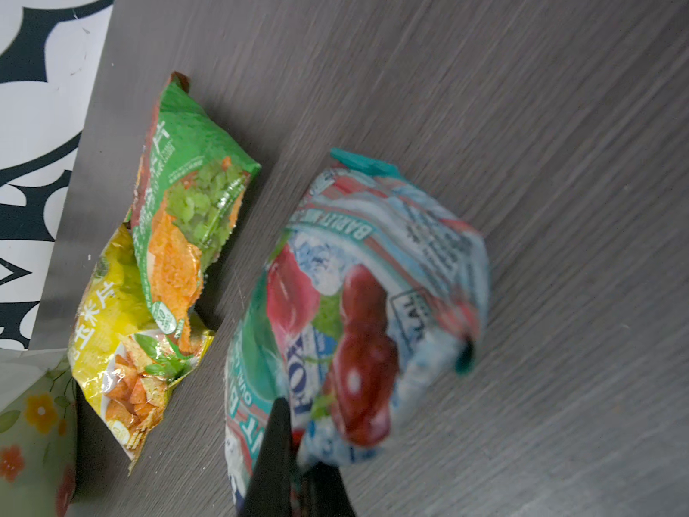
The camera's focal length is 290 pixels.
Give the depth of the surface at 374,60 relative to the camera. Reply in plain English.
Roughly 14.5 cm.
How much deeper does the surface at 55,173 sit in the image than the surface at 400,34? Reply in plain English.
Estimated 21.3 cm.
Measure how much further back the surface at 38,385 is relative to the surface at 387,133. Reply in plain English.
The surface at 38,385 sits 12.6 cm further back.
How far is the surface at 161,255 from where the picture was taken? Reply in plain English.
15.9 cm.
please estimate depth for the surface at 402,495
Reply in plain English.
Looks like 14.0 cm.
